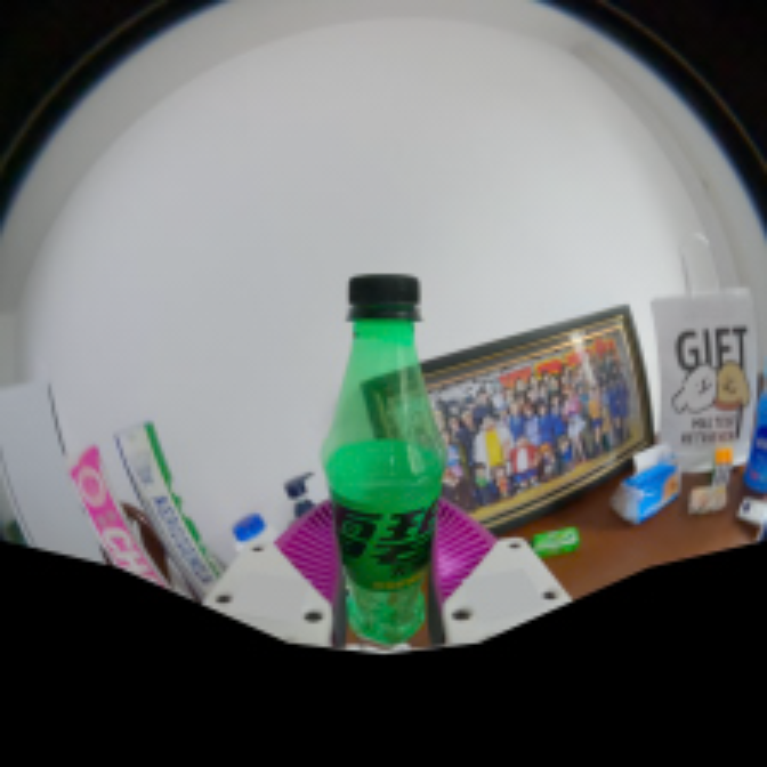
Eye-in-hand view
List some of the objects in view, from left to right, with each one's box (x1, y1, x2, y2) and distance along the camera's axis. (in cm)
- blue-capped bottle: [233, 514, 277, 551]; 37.8 cm
- framed group photo: [421, 308, 654, 531]; 50.5 cm
- green small packet: [531, 527, 579, 558]; 37.6 cm

